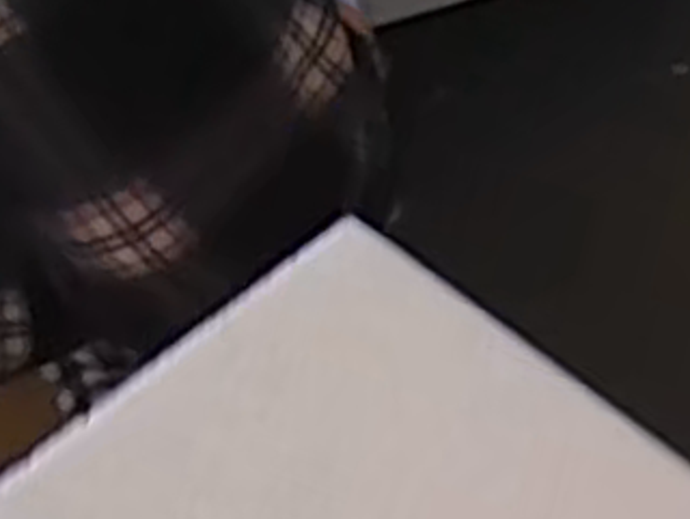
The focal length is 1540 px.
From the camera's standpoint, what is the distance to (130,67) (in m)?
0.469

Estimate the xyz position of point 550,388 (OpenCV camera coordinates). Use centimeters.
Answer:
(3.9, 2.5, 29.0)

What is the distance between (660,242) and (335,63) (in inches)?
12.21

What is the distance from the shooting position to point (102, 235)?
0.498m

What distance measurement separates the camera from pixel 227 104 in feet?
1.598

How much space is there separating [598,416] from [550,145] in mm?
564

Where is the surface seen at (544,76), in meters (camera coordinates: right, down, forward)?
(0.116, -0.107, 0.890)

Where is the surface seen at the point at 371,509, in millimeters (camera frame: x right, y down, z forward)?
(5, 42, 261)

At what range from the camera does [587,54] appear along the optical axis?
2.958ft

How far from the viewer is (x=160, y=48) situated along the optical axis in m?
0.468

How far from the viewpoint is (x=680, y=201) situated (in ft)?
2.607

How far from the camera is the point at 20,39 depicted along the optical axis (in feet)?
1.500

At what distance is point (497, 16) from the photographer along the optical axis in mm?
937

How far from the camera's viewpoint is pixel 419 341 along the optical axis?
0.946 feet
